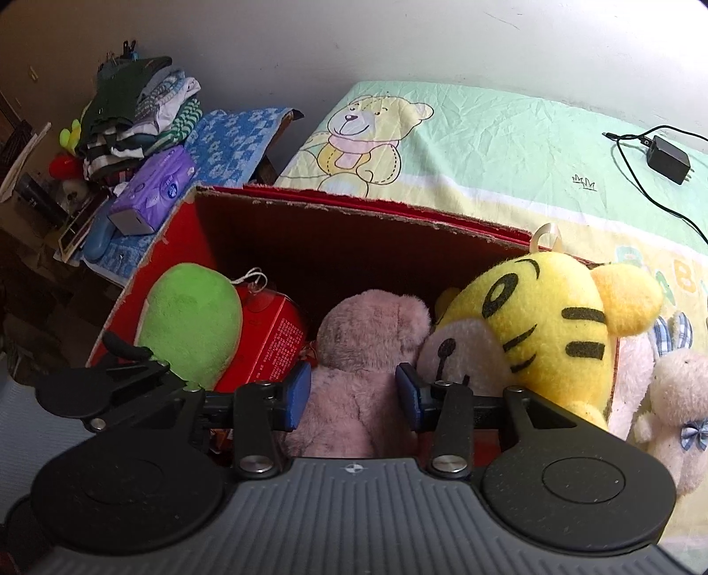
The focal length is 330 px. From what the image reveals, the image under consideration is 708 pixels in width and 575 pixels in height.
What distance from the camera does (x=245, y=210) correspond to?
0.718 ft

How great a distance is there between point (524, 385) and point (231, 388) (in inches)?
7.75

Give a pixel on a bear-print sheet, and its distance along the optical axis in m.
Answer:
(487, 133), 0.376 m

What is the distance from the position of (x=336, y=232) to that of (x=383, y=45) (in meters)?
0.442

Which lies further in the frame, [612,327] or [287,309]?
[287,309]

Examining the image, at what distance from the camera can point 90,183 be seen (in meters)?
0.636

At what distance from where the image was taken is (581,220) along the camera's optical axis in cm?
28.5

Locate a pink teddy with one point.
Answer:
(363, 350)

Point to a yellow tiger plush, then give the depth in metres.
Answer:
(544,323), 0.098 metres

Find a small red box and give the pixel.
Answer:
[275, 336]

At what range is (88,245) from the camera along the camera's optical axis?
1.485 ft

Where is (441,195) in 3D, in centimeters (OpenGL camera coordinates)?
(9.1, 9.7, -33.2)

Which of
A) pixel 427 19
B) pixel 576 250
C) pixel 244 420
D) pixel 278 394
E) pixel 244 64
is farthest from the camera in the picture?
pixel 244 64

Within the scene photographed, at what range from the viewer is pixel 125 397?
0.128 metres

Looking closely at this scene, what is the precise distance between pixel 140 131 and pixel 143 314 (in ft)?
1.653

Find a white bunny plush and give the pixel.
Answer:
[677, 398]

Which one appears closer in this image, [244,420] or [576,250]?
[244,420]

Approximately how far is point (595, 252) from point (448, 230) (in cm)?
21.9

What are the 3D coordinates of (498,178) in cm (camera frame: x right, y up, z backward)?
(16.2, 12.3, -33.4)

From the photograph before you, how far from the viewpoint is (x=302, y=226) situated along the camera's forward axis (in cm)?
20.8

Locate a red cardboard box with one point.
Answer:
(354, 208)

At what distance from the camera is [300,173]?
406 mm

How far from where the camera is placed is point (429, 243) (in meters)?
0.173
